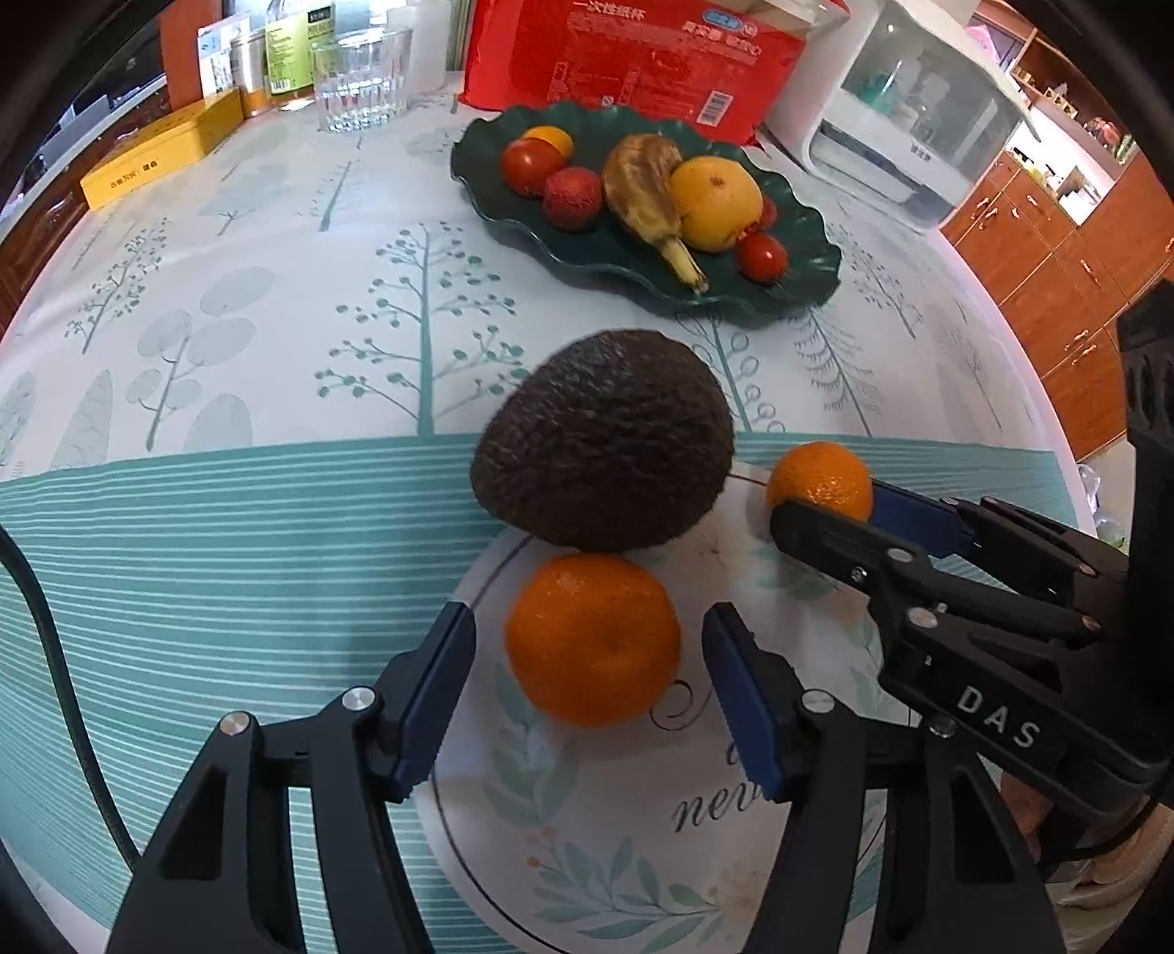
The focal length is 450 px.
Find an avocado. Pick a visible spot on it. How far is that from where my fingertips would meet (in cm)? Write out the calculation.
Where the fingertips would meet: pixel (583, 614), depth ≈ 13.1 cm
Avocado: pixel (609, 452), depth ≈ 10.3 cm
Forward = object depth - fingertip depth = 10.3 - 13.1 = -2.8 cm
Right of the fingertips ≈ 0.6 cm
Down from the fingertips ≈ -4.5 cm
Distance = sqrt(forward^2 + right^2 + down^2) = sqrt((-2.8)^2 + 0.6^2 + (-4.5)^2) = 5.3 cm
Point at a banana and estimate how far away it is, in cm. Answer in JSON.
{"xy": [637, 170], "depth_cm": 16.8}
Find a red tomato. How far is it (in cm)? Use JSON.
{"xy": [527, 160], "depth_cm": 18.4}
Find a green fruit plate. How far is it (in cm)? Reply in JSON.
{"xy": [605, 246], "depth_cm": 19.5}
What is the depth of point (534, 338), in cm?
17.3
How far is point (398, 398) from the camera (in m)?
0.151
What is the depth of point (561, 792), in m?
0.113
